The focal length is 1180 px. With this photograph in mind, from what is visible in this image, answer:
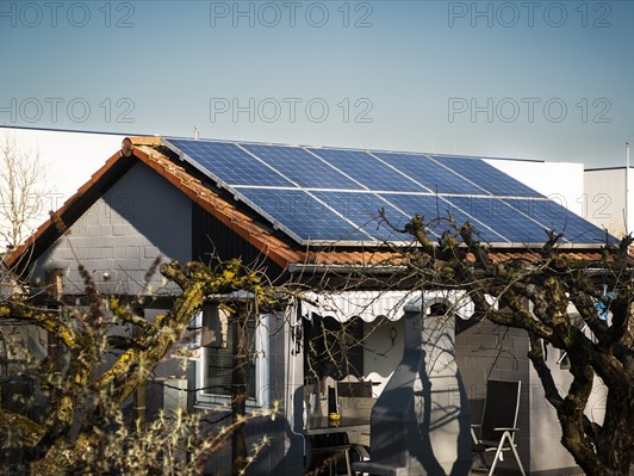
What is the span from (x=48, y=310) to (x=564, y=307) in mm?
3970

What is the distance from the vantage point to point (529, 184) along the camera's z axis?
49.6 meters

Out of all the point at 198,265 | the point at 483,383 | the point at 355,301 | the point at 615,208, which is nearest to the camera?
the point at 198,265

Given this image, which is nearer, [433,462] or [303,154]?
[433,462]

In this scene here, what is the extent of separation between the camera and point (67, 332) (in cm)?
834

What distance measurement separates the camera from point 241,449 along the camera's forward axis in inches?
503

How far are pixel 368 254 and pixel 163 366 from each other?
3214mm

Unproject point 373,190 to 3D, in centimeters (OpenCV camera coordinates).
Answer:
(78, -66, 1631)

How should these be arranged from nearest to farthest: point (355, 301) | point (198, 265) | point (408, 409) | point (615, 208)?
point (198, 265) < point (408, 409) < point (355, 301) < point (615, 208)

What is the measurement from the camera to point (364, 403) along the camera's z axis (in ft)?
49.1

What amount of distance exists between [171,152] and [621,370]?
28.8ft

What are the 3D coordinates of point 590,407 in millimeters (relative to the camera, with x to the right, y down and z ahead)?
(3788, 2344, 16314)

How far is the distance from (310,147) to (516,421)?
5.50 m

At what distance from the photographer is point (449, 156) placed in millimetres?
20232

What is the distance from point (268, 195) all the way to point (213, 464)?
347cm

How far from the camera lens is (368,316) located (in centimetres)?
1349

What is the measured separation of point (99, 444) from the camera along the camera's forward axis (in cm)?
683

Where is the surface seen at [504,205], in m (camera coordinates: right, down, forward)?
(2.79, -0.48, 17.54)

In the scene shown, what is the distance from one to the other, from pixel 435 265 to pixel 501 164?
133 feet

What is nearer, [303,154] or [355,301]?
[355,301]

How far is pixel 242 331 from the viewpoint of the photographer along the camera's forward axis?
39.4ft

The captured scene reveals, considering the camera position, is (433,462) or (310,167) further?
(310,167)

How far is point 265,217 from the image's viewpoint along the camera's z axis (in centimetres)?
1429
